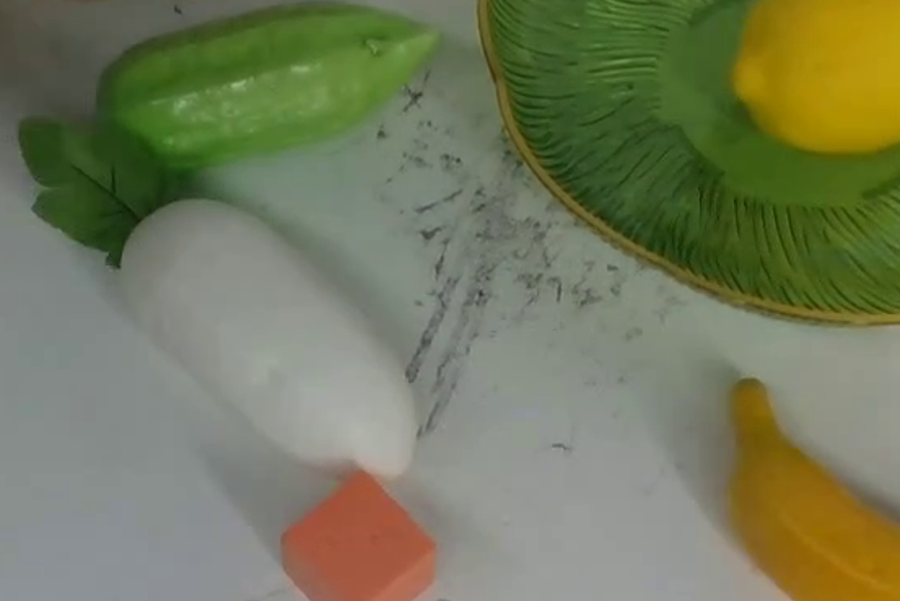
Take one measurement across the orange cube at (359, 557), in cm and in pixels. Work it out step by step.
Actual size ≈ 4.1 cm
Endpoints: (311, 600), (409, 514)
Size in pixels = sqrt((409 - 311)^2 + (600 - 514)^2) = 130 px
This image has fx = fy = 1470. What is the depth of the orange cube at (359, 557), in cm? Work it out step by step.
Distance = focal length * actual size / size in pixels = 1470 * 4.1 / 130 = 46.4 cm
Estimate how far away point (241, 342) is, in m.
0.486
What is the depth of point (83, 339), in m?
0.539
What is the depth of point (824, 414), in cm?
51.2
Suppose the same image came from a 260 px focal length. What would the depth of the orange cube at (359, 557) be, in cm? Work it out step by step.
Distance = focal length * actual size / size in pixels = 260 * 4.1 / 130 = 8.2 cm
